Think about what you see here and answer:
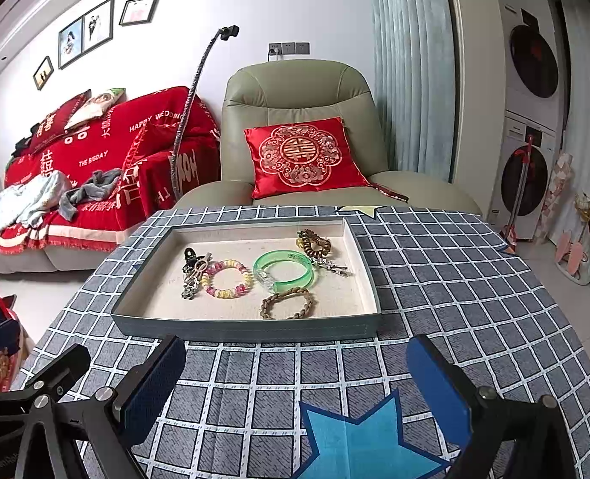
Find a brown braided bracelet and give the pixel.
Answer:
[288, 303]

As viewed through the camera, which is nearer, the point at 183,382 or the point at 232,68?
the point at 183,382

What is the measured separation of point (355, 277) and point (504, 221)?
164.8 cm

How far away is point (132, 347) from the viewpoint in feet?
0.769

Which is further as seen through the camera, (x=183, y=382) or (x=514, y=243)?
(x=514, y=243)

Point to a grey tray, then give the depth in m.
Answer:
(242,329), 0.232 m

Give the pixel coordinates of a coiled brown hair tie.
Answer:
(313, 240)

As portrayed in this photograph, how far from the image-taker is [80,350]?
0.345 feet

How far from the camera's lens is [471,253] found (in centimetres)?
36.7

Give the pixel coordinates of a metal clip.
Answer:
(193, 270)

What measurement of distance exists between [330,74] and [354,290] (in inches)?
46.45

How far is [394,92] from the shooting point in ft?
3.774

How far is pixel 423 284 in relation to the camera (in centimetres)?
31.0

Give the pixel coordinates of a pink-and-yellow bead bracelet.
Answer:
(227, 278)

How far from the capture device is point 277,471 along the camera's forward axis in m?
0.133

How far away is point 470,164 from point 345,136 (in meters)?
0.569

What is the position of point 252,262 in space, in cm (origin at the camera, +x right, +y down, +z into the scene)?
(-6.0, 3.2, 36.4)

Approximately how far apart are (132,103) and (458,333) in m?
1.901

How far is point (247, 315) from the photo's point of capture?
0.274m

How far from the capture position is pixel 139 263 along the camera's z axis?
383 millimetres

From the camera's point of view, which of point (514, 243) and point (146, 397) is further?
point (514, 243)

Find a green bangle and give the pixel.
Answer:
(284, 270)

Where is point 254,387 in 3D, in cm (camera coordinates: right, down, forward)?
(-3.6, 12.8, 20.0)
